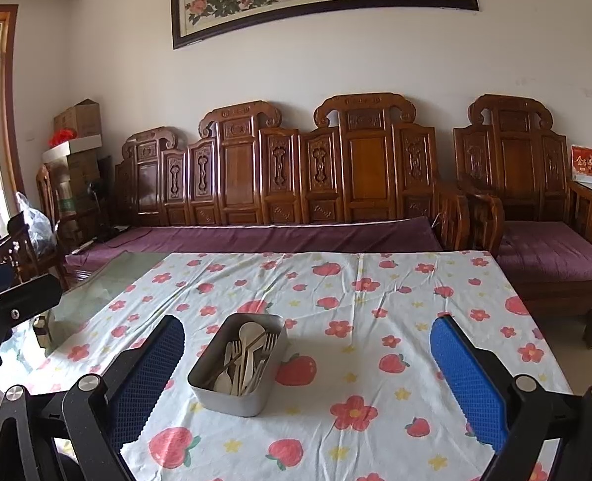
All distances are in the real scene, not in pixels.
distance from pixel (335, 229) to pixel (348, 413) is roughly 3.5 ft
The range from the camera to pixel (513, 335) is 1.5 ft.
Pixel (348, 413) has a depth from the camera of 1.3 ft.
